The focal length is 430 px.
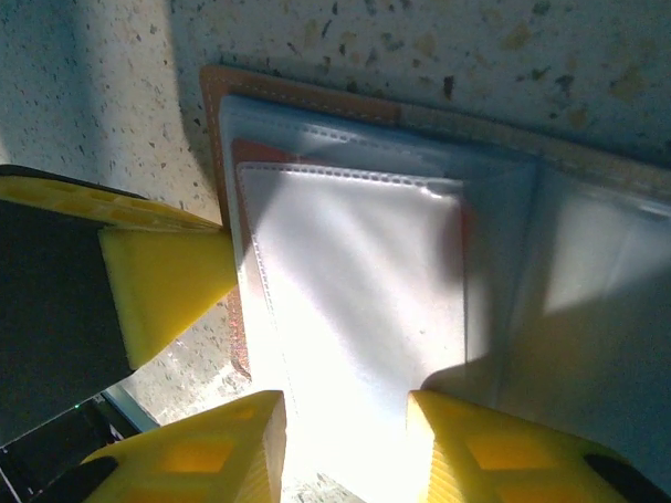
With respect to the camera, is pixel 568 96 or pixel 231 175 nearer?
pixel 568 96

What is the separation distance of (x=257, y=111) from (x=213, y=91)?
0.089ft

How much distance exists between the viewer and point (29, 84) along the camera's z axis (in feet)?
0.632

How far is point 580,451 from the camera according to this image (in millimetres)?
63

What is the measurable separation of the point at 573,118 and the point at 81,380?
11.0 cm

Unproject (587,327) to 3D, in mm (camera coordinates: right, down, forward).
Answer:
(39, 12, 66)

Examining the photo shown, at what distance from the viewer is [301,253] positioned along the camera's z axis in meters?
0.098

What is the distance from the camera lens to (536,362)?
2.93 inches

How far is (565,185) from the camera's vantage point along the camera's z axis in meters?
0.062

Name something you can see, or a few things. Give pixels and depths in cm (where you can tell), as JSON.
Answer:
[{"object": "card", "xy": [240, 153], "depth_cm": 9.7}, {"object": "clear sleeve", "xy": [350, 280]}]

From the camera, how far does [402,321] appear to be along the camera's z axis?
0.086 meters

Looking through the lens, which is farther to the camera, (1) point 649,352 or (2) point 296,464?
(2) point 296,464

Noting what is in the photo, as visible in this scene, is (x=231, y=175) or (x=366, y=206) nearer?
(x=366, y=206)

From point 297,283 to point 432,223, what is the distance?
43mm

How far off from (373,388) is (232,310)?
0.066 metres

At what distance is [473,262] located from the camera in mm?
71

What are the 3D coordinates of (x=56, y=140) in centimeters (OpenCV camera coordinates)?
(-12.8, -5.1, 19.9)

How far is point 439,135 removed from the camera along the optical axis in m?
0.075
